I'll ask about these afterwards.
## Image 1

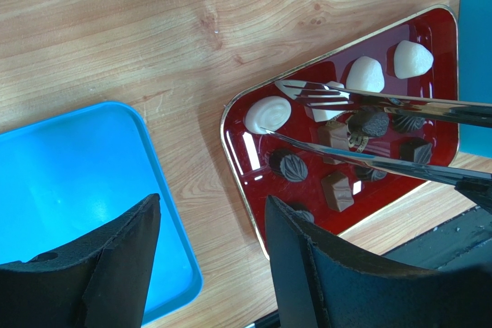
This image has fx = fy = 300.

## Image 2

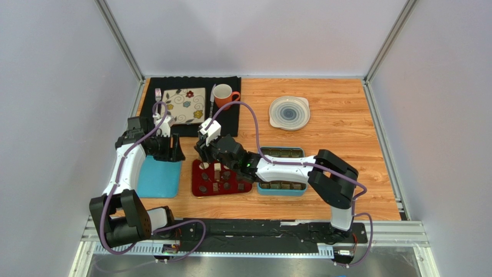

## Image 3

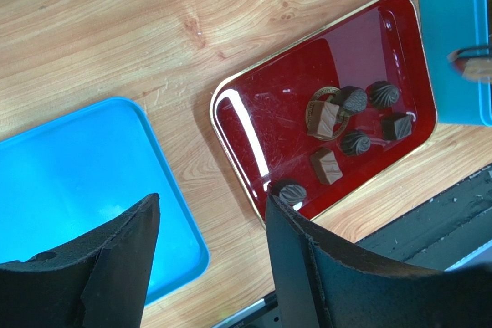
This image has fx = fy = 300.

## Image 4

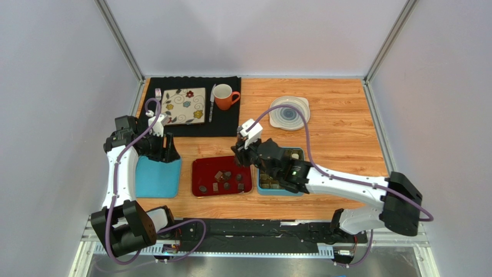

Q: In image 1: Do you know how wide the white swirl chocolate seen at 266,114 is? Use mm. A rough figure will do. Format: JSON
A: {"result_mm": 27}
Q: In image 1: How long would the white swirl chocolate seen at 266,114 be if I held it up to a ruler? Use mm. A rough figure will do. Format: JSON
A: {"result_mm": 40}
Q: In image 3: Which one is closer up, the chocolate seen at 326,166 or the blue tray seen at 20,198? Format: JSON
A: {"result": "blue tray"}
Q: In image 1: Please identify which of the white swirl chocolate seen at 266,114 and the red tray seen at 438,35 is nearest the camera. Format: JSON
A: {"result": "white swirl chocolate"}
